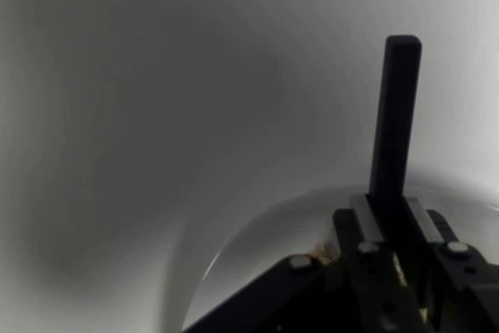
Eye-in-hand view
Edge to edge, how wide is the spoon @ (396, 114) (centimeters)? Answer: From the image, the width of the spoon @ (396, 114) is estimated at 1.1 cm.
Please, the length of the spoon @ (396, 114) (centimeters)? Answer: From one end to the other, the spoon @ (396, 114) is roughly 5.5 cm.
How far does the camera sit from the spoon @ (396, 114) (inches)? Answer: The spoon @ (396, 114) appears at a camera distance of 6.2 in.
